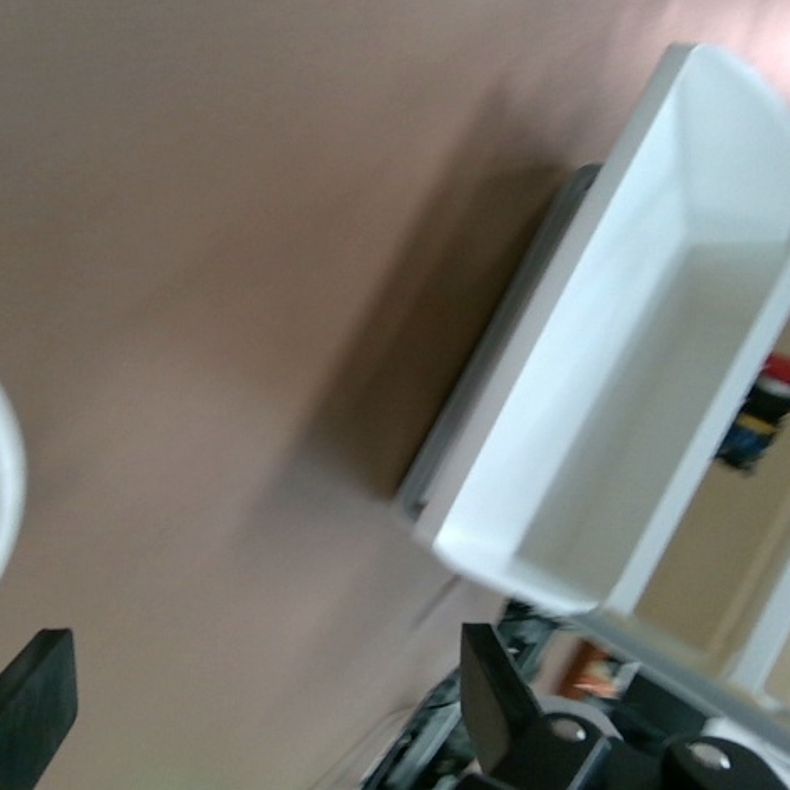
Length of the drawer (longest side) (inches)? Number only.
12.1

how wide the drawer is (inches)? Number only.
6.1

